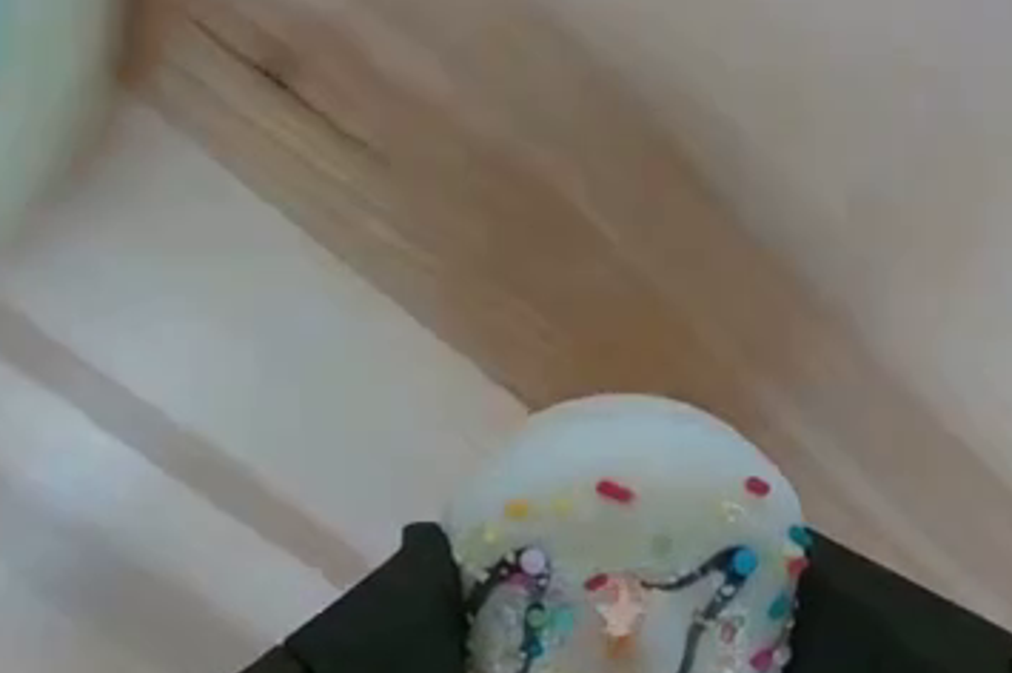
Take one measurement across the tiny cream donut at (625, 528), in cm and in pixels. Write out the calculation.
Actual size: about 3.4 cm
Edge pixels: (469, 615), (795, 583)
Size in pixels = sqrt((795 - 469)^2 + (615 - 583)^2) = 328 px
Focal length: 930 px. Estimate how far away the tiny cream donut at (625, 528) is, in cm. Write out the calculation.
Depth = focal length * actual size / size in pixels = 930 * 3.4 / 328 = 9.6 cm
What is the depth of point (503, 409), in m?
0.12
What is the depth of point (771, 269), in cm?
11.3
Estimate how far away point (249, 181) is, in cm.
11.1
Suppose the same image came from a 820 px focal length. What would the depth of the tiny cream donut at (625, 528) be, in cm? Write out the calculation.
Depth = focal length * actual size / size in pixels = 820 * 3.4 / 328 = 8.5 cm
